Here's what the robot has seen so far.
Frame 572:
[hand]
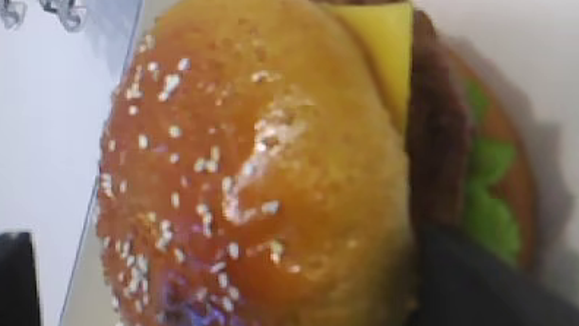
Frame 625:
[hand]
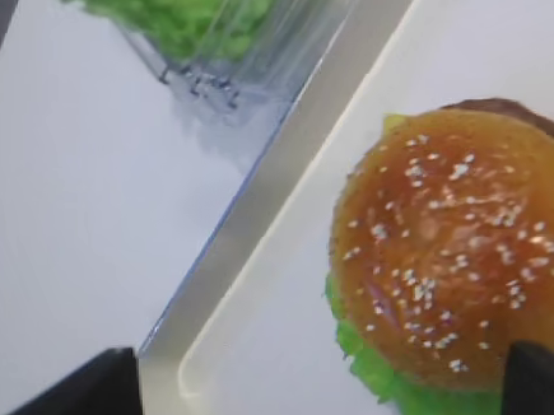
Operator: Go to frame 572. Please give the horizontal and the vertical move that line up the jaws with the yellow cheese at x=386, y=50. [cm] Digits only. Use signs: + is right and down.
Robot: +2.9, -3.9
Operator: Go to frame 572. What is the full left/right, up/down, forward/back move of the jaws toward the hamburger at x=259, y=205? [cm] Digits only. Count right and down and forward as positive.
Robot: +0.6, -2.0, -0.2
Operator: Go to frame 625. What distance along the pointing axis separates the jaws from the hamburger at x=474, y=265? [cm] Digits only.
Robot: 6.1
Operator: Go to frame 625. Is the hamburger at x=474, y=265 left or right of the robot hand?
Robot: right
